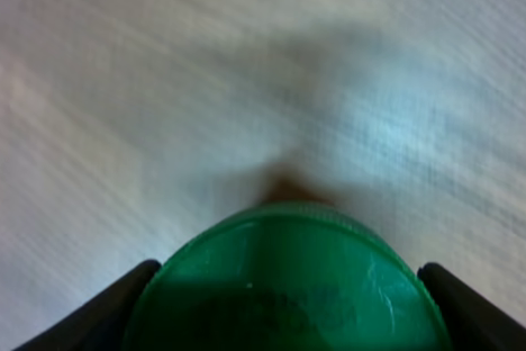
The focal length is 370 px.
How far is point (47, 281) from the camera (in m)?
0.167
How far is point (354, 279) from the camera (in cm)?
7.1
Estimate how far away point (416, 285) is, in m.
0.072
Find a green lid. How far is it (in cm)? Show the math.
Position in the image: (287, 281)
Edge pixels: (154, 276), (416, 276)
Apparent size = 416 - 154 = 262 px
Real size ≈ 5.2 cm
Distance from the camera = focal length × real size / apparent size = 370 × 5.2 / 262 = 7.3 cm
